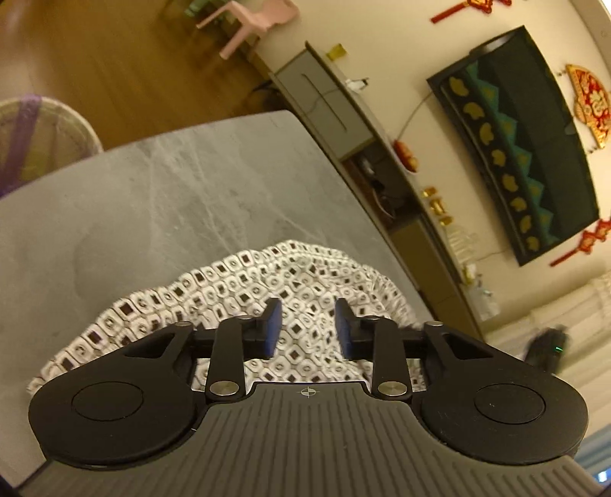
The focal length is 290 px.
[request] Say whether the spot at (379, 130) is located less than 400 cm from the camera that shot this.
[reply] Yes
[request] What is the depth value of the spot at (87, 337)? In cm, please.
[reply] The spot at (87, 337) sits about 10.3 cm away.
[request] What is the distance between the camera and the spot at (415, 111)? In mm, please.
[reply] About 1561 mm.
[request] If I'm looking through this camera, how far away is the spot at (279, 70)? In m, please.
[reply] Around 1.368 m.
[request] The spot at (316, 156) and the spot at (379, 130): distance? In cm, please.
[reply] ~114.9 cm
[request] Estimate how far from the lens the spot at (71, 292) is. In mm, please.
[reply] Looks like 105 mm.
